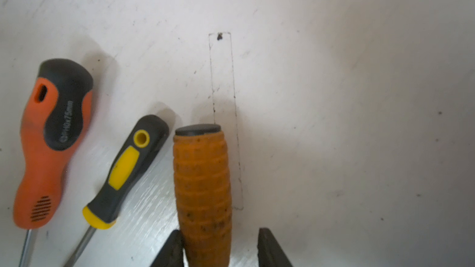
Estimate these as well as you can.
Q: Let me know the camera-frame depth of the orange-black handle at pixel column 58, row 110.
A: The orange-black handle at pixel column 58, row 110 sits about 3.8 inches away.
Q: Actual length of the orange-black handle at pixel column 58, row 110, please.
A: I make the orange-black handle at pixel column 58, row 110 about 3.3 inches.
